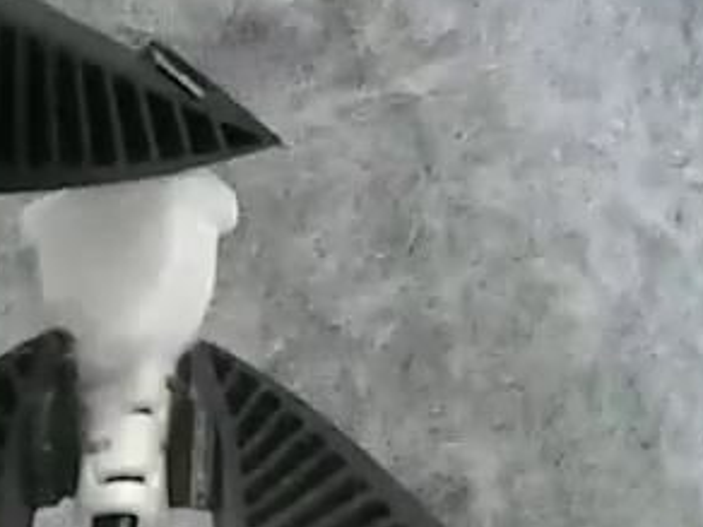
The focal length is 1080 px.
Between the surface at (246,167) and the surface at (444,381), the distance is sixty-eight millimetres.
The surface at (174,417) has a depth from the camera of one hundred thirty-five millimetres.
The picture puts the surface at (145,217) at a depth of one hundred thirty-five millimetres.
